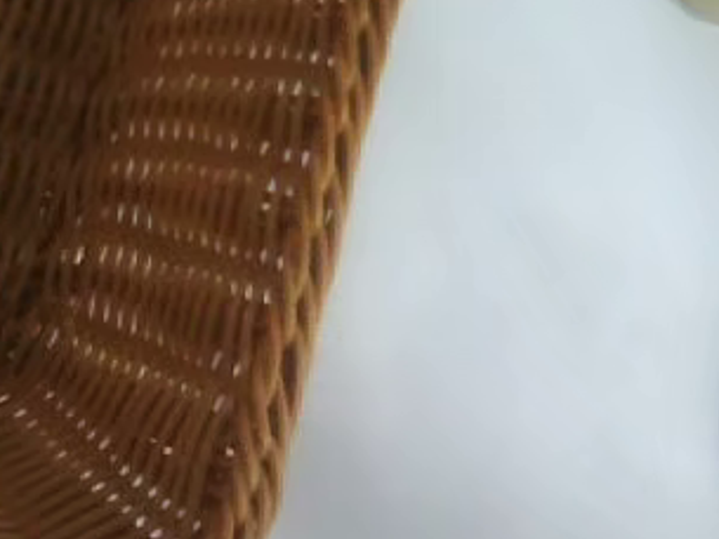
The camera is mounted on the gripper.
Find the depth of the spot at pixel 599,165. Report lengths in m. 0.452
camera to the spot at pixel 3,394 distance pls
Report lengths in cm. 30.1
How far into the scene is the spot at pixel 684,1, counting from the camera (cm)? 47.2
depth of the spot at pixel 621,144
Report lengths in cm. 45.7
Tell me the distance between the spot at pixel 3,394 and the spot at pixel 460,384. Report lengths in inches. 6.7
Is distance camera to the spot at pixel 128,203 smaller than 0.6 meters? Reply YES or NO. YES
